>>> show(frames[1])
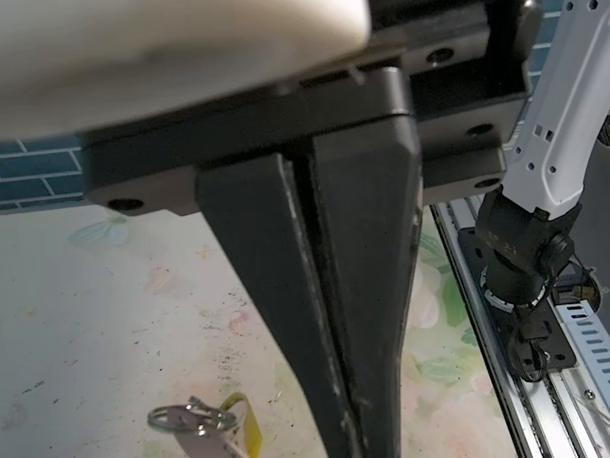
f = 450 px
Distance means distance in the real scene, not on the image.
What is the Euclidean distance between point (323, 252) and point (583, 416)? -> 456 millimetres
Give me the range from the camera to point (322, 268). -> 86 millimetres
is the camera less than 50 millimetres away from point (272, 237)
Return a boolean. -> False
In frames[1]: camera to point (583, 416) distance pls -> 412 millimetres
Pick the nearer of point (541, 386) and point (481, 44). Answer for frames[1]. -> Point (481, 44)
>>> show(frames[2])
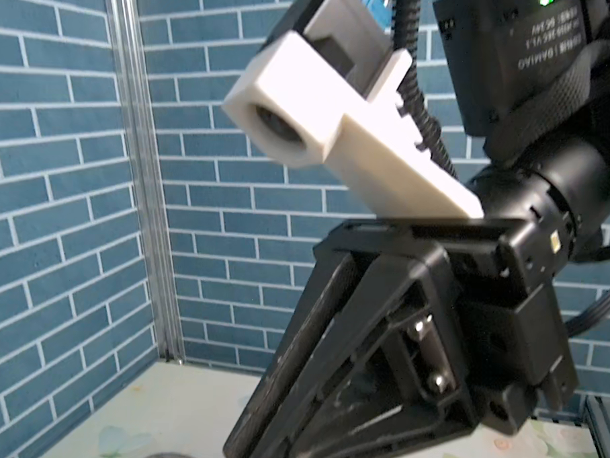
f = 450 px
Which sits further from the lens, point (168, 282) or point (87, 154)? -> Point (168, 282)
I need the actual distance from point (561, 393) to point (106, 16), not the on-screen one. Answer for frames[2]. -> 807 millimetres
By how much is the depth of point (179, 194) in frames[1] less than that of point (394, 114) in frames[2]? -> 56 millimetres
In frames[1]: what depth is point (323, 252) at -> 85 millimetres
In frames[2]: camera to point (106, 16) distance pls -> 748 millimetres
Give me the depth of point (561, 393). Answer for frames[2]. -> 138 millimetres
